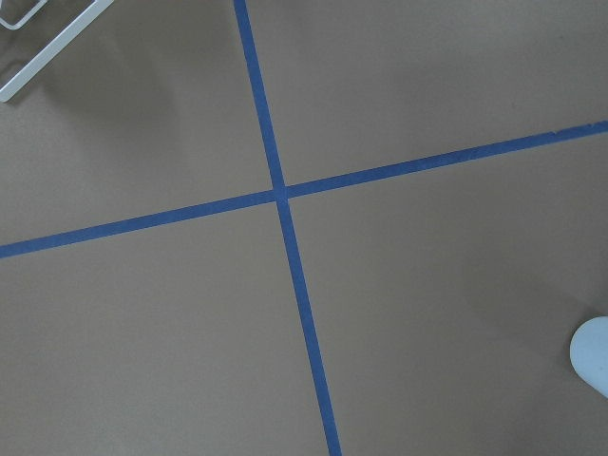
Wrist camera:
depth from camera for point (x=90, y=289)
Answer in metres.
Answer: 0.359 metres
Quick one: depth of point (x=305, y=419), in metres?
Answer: 0.363 metres
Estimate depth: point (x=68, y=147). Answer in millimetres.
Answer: 360 millimetres
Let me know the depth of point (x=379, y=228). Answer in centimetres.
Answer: 36.4 centimetres
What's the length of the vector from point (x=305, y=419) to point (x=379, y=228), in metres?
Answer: 0.168 metres
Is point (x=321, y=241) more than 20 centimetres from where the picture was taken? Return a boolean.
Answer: true
